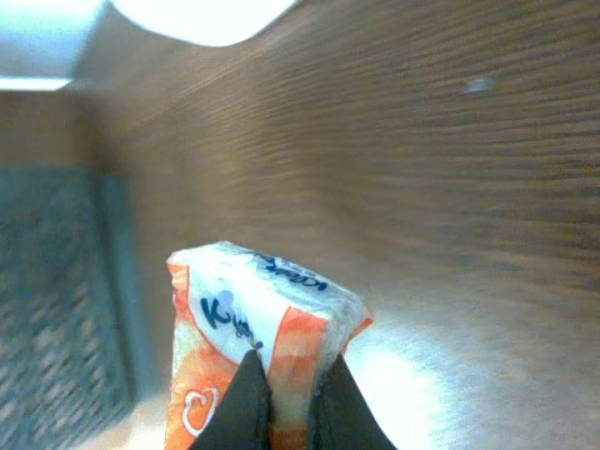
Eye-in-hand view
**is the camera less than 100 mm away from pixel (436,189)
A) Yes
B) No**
B

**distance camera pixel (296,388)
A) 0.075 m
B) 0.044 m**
A

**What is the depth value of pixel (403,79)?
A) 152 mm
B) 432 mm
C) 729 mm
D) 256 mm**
A

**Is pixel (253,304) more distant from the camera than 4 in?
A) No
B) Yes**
A

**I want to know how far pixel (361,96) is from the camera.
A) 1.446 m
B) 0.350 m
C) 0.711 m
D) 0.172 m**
D

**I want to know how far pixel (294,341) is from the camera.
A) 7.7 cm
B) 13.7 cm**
A

